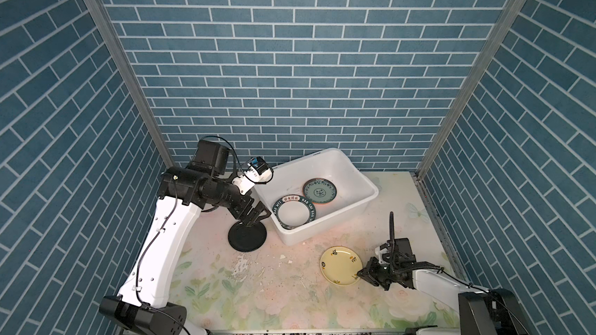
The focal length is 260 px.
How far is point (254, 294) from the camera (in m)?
0.869
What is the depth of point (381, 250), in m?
0.879
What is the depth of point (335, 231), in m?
1.032
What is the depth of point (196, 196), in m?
0.458
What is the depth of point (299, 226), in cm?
86.8
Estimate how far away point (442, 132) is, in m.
1.076
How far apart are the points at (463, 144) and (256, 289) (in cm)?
94.5
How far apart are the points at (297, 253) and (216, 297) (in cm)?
32.2
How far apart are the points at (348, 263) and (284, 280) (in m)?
0.243
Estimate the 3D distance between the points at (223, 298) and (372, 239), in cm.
59.8
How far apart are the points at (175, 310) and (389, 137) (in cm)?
103.1
